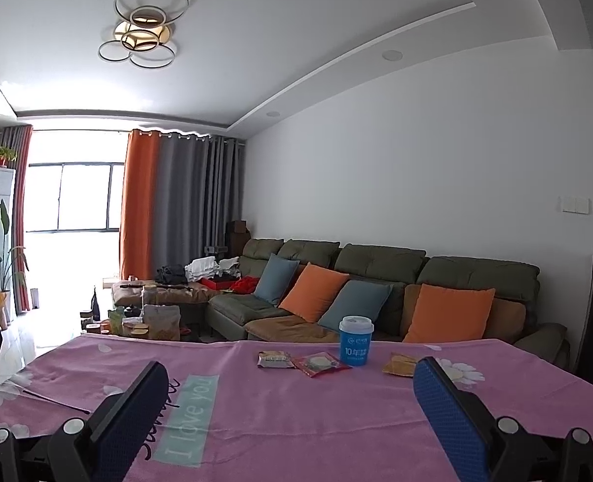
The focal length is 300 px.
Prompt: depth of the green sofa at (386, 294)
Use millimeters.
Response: 1659 mm.

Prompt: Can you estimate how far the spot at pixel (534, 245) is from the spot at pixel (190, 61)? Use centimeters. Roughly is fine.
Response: 288 cm.

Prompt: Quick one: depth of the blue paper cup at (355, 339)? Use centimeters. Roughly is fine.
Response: 48 cm.

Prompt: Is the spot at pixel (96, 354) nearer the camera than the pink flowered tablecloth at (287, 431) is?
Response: Nope.

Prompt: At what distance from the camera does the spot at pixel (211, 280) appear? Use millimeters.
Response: 2968 mm.

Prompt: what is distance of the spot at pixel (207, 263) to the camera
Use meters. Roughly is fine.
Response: 3.21 m.

